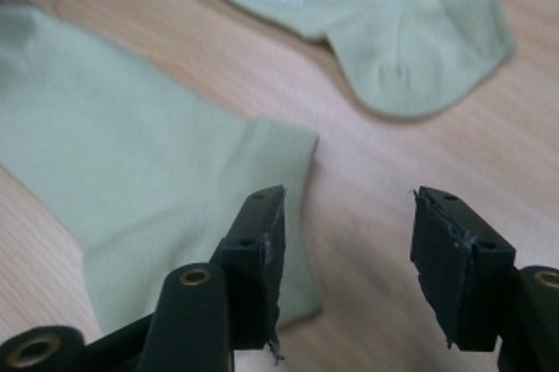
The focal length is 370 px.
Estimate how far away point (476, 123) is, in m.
0.145
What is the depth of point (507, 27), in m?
0.161
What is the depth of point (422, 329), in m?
0.119
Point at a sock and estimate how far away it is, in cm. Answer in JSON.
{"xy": [141, 163], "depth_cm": 14.6}
